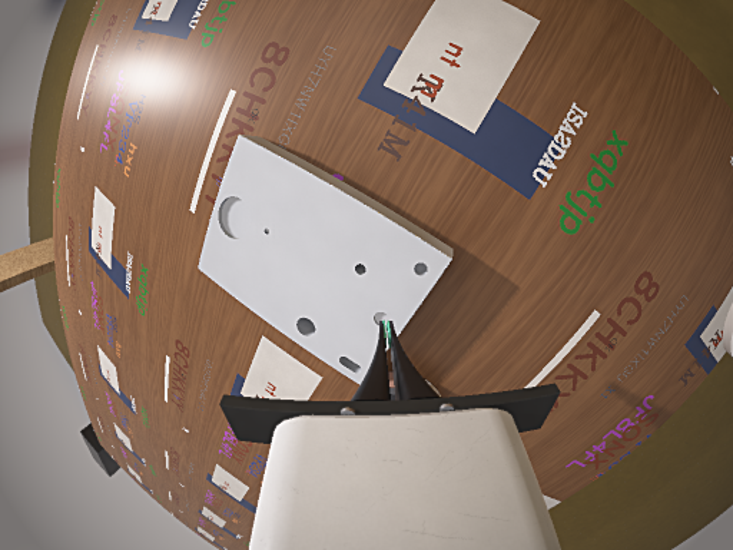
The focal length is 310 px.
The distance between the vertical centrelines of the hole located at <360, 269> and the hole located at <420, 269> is 4.6 centimeters.
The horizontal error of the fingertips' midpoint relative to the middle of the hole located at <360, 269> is 3.7 centimeters.
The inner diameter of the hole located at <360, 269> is 0.9 centimeters.
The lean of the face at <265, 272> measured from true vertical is 90°.
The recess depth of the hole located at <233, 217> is 0.5 centimeters.
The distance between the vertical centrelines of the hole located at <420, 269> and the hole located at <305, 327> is 11.5 centimeters.
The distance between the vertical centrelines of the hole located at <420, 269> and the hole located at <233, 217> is 16.8 centimeters.
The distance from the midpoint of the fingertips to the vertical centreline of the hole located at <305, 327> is 10.2 centimeters.
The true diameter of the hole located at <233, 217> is 3.9 centimeters.
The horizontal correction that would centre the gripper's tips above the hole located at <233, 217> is 16.1 centimeters.
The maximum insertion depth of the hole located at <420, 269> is 0.7 centimeters.
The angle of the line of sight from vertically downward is 25°.
